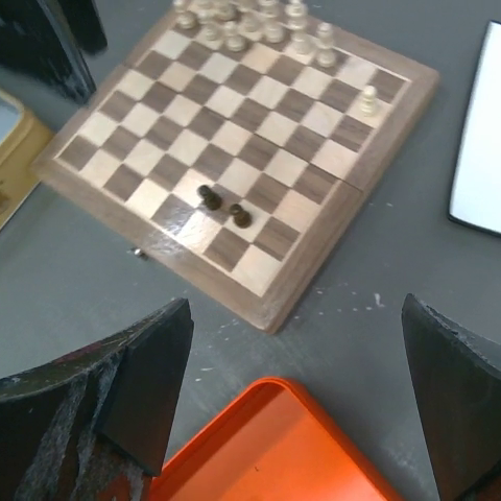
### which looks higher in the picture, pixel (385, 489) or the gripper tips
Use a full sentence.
In the picture, the gripper tips appear higher than pixel (385, 489).

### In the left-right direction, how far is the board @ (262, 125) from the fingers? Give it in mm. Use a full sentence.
With respect to the gripper tips, the lateral displacement of the board @ (262, 125) is 37 mm left.

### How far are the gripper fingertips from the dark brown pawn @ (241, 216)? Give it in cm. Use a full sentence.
The separation between the fingertips and the dark brown pawn @ (241, 216) measures 20.2 cm.

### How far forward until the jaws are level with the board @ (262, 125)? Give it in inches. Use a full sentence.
To be level with the board @ (262, 125), the gripper must still advance 10.0 in.

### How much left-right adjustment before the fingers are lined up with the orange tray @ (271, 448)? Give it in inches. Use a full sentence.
The lateral shift required before the jaws line up with the orange tray @ (271, 448) is 1.0 in left.

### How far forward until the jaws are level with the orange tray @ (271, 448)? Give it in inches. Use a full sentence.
Looking down the gripper's axis, the fingertips are behind the orange tray @ (271, 448) by 0.3 in.

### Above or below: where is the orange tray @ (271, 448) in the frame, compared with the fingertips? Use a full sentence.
The orange tray @ (271, 448) appears below the fingertips in the frame.

